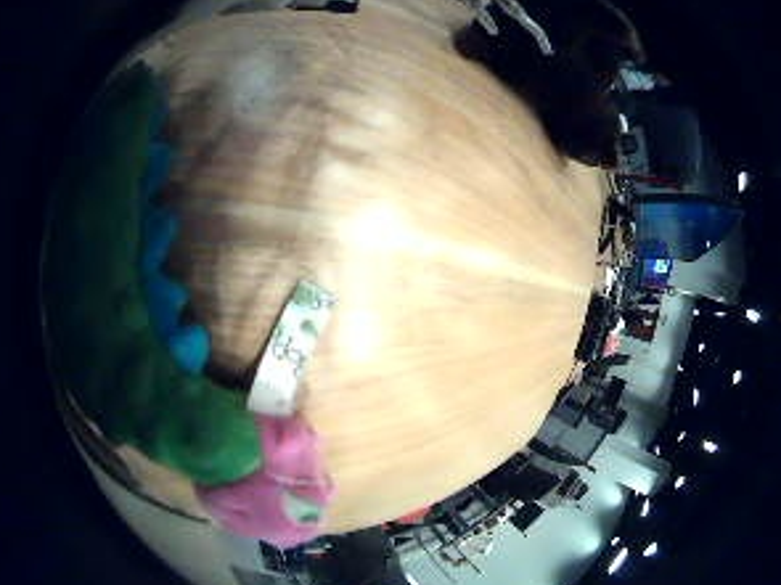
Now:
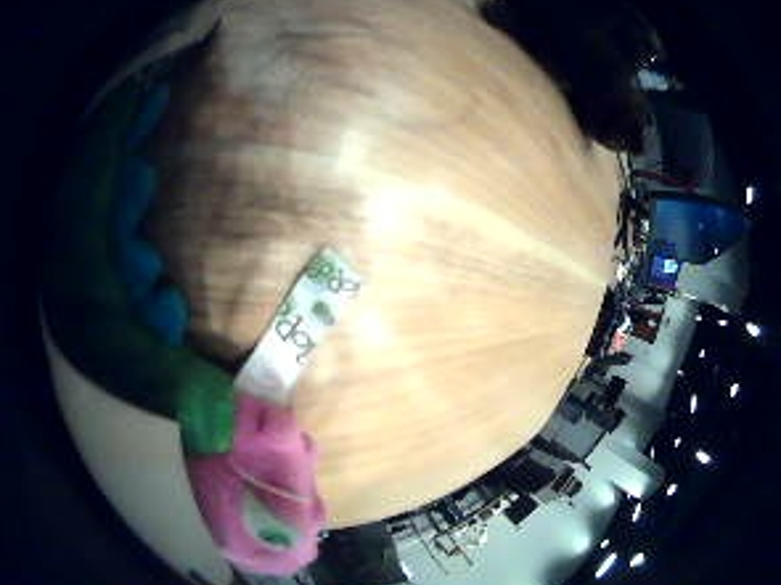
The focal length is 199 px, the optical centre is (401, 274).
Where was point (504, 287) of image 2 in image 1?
[478, 304]
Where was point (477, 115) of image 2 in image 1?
[446, 149]
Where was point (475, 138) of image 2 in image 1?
[444, 171]
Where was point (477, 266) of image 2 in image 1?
[450, 287]
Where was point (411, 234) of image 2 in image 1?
[385, 263]
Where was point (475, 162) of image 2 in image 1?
[444, 193]
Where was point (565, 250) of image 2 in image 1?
[541, 264]
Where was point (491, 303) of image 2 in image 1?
[465, 319]
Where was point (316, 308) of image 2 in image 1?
[304, 330]
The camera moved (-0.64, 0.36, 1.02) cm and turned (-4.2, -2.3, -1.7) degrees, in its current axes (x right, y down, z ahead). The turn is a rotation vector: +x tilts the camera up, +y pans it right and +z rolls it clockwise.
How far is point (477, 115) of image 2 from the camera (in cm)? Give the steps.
In image 1: (446, 149)
Lens distortion: too large to triangulate
Depth by eye ≈ 6.8 cm
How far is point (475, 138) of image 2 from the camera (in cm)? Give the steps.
In image 1: (444, 171)
Lens distortion: too large to triangulate
Depth by eye ≈ 7.0 cm
